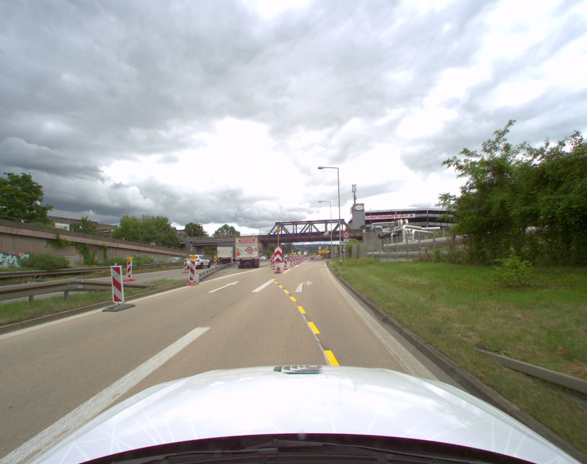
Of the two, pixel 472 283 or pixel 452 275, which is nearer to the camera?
pixel 472 283

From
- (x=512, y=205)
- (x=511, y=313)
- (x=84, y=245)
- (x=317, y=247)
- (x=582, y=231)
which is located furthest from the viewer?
(x=317, y=247)

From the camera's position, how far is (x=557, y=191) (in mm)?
10392

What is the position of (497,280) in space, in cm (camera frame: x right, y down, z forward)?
(667, 159, 967)

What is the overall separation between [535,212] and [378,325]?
9.76m

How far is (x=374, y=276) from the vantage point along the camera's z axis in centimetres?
1509

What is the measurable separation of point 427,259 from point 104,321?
2120cm

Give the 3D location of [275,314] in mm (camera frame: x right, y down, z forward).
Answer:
(-453, 2079, 7375)

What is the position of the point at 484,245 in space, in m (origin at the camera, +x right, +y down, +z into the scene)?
(10.05, 0.73, 15.61)

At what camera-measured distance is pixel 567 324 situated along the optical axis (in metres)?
4.97

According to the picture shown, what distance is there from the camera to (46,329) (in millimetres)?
6139

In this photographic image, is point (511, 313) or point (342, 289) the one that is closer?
point (511, 313)

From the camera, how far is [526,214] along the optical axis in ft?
38.1

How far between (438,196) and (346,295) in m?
9.02

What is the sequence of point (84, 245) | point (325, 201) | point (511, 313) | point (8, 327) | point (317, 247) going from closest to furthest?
1. point (511, 313)
2. point (8, 327)
3. point (84, 245)
4. point (325, 201)
5. point (317, 247)

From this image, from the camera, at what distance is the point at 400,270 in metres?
17.6

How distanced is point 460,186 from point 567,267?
5443mm

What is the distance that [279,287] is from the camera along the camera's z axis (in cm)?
1359

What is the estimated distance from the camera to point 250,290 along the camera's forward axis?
12.7 metres

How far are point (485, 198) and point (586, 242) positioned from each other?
5.17 m

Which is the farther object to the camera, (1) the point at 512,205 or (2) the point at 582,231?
(1) the point at 512,205

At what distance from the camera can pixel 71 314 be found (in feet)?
25.4

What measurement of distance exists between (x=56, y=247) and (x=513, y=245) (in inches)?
1656
